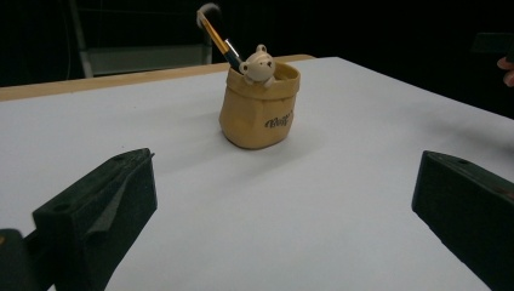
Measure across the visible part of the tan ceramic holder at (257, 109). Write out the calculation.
Physical size ≈ 7.4 cm
Opposite edges: (224, 98), (292, 111)
Size in pixels = √((292 − 224)² + (111 − 98)²) = 69 px
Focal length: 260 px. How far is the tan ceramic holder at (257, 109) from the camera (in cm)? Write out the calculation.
Distance from the camera = focal length × physical size ÷ size in pixels = 260 × 7.4 ÷ 69 = 27.9 cm
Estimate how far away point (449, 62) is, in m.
0.941
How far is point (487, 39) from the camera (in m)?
0.338
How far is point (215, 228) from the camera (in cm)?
19.7
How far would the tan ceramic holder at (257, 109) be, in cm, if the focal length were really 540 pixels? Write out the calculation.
Distance from the camera = focal length × physical size ÷ size in pixels = 540 × 7.4 ÷ 69 = 57.9 cm
